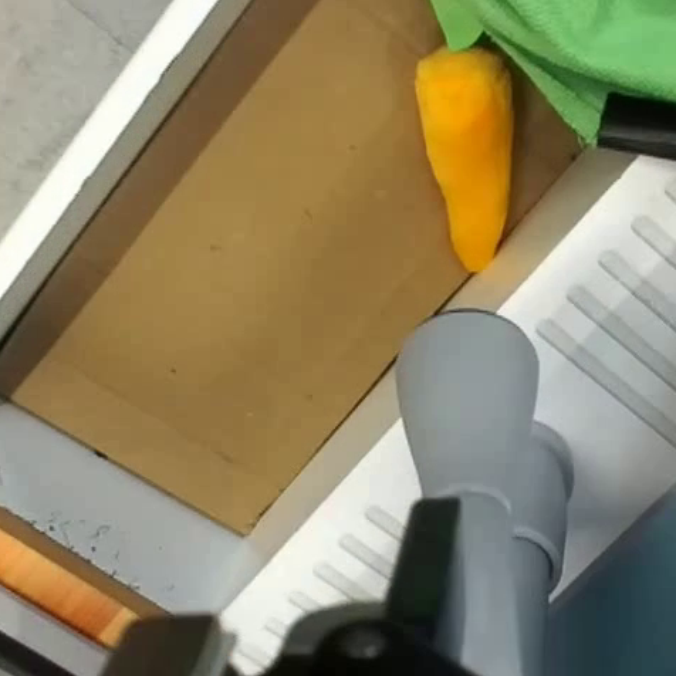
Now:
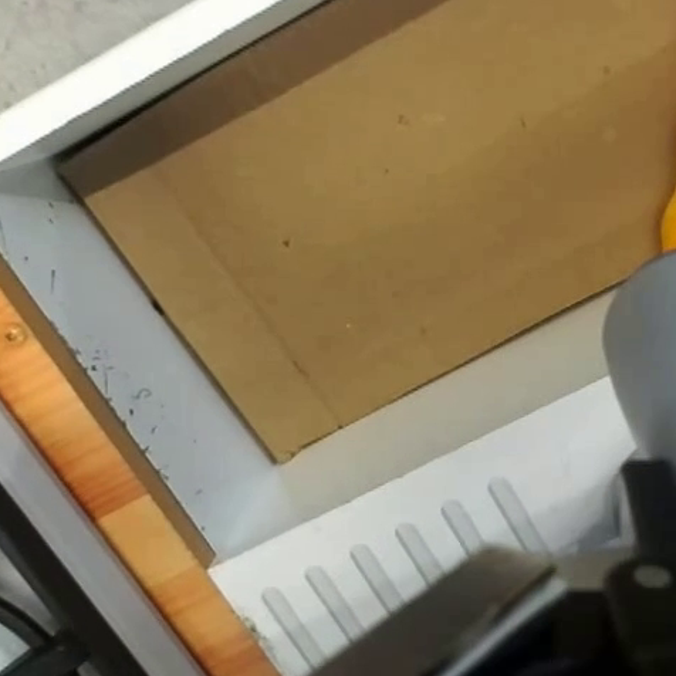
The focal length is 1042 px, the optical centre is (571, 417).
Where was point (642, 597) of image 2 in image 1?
on the gripper
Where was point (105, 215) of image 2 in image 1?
[31, 402]
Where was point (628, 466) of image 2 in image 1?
moved
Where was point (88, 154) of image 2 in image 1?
out of view
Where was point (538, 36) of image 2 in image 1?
[287, 144]
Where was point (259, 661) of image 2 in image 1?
out of view
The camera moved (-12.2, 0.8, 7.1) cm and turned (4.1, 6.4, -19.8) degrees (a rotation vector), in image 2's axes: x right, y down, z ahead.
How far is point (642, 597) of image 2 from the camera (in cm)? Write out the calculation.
Same point in image 1: it moves with the camera, so can't triangulate
Depth by eye ~ 12.2 cm
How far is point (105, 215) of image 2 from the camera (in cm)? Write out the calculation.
Same point in image 1: (31, 402)
Lens distortion: small
With the camera's turn undone = (31, 402) rotated by (-4.1, -6.4, 19.8) degrees = (-94, 262)
Shift in x = -94 - 105 = -199 px
Pixels from centre = -94 - 571 = -665 px
Depth = (focal length * move right - pixels from centre * move ahead) / shift = (1042 * (-12.2) - (-665) * 7.1) / (-199) = (-12712.4 - (-4721.5)) / (-199) = -7990.9 / (-199) = 40.2 cm
